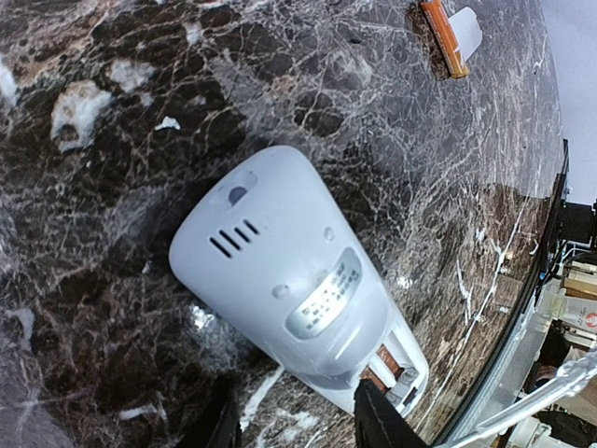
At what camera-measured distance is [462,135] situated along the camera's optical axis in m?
0.156

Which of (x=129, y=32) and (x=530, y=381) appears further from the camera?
(x=530, y=381)

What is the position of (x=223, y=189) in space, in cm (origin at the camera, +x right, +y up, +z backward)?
(-1.6, 0.8, -7.3)

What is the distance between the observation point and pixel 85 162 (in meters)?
0.061

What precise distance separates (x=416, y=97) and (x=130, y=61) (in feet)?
0.376

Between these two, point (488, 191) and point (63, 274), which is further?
point (488, 191)

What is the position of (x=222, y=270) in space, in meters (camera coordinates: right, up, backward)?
(-0.015, -0.010, -0.071)

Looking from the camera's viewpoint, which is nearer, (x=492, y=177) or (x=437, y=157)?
(x=437, y=157)

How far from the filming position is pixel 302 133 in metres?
0.095

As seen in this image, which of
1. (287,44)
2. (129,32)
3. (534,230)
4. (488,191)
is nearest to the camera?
(129,32)

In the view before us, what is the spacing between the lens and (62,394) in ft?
0.205

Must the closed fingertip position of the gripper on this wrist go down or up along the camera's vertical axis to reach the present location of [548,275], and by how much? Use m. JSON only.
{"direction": "down", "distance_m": 0.027}

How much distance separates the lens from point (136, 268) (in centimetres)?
7.2

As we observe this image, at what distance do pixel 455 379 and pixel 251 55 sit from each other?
26.9cm

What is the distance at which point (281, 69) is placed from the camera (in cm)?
8.7

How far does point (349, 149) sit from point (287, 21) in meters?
0.048

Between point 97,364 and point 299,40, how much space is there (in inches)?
4.33

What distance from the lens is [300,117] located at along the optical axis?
0.306 feet

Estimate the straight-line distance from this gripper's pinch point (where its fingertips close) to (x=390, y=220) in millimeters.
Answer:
75

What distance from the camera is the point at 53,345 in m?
0.061

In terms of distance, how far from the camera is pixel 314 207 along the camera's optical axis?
0.077 metres

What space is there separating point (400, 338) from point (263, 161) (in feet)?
0.277

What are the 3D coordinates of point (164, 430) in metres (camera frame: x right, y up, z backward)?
(-0.040, -0.065, -0.082)

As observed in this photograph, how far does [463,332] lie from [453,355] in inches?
0.71

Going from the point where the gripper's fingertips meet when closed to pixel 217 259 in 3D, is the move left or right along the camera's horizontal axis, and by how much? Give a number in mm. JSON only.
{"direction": "left", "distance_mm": 19}

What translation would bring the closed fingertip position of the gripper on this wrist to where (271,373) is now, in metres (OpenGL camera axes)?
(-0.009, 0.003, -0.010)

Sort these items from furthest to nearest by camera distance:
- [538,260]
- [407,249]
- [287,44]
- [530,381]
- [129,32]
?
[530,381]
[538,260]
[407,249]
[287,44]
[129,32]
